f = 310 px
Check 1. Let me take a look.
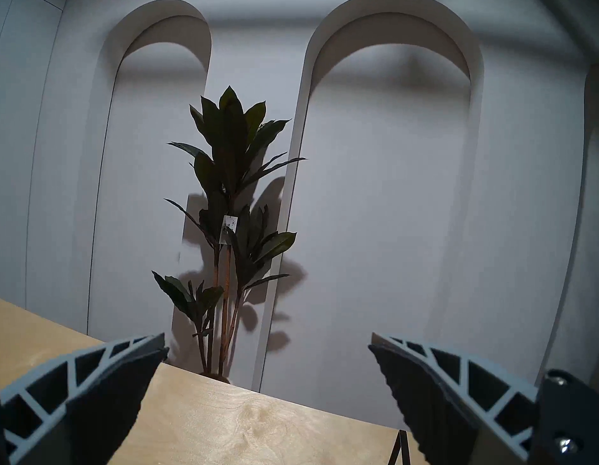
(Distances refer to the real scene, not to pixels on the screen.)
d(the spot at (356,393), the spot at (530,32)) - 1.94 metres
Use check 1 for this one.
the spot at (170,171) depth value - 1.74 metres
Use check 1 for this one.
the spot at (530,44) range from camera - 1.23 metres
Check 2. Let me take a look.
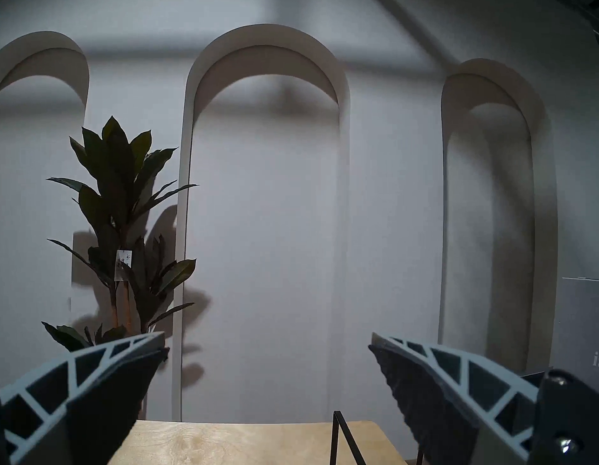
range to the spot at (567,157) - 1.72 metres
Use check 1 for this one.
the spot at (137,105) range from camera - 1.79 metres
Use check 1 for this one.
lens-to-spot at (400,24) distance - 1.52 metres
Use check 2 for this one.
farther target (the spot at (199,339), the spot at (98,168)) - the spot at (199,339)
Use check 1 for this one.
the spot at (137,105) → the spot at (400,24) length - 1.56 metres
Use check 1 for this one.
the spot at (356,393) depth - 1.57 metres
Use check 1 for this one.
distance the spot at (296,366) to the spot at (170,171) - 1.32 metres
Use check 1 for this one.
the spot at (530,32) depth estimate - 1.23 metres
